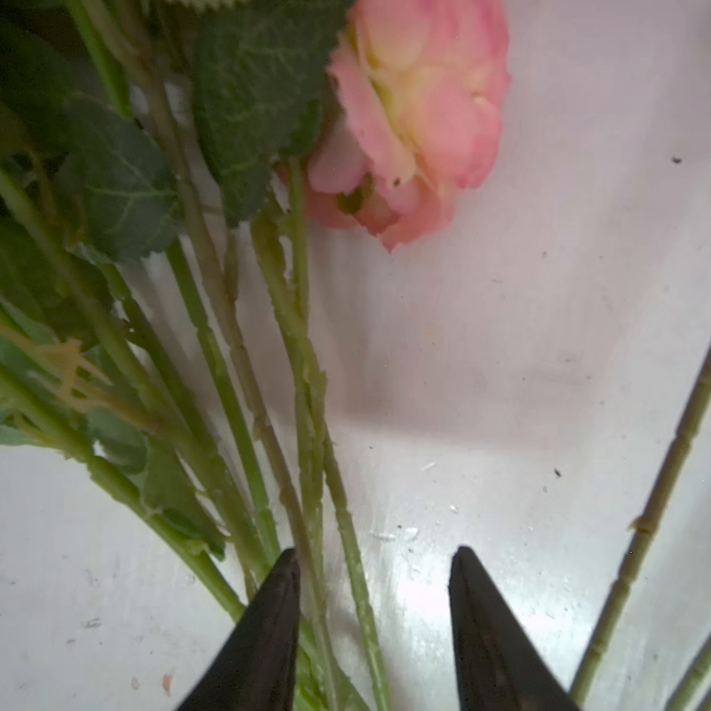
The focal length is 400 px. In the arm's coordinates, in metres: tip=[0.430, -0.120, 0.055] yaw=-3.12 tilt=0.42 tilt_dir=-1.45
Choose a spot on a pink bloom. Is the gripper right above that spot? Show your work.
Pink bloom: at (413, 117)
Where the gripper would land: (373, 500)
Gap right in the image ≈ 0.010 m
Gap up in the image ≈ 0.095 m
Image right, in the arm's axes = (cos(yaw), sin(yaw)) = (cos(-3.12), sin(-3.12)) = (-1.000, -0.022)
Image up, in the arm's axes = (-sin(yaw), cos(yaw)) = (0.022, -1.000)
Move = gap right * image right + gap up * image up = 0.010 * (-1.000, -0.022) + 0.095 * (0.022, -1.000) = (-0.008, -0.095) m
New position = tip + move = (0.430, -0.120) + (-0.008, -0.095) = (0.422, -0.215) m
Distance to move = sqrt((-0.008)^2 + (-0.095)^2) = 0.095 m
Lined up (within 0.02 m)? 0.095 >= 0.02, so no
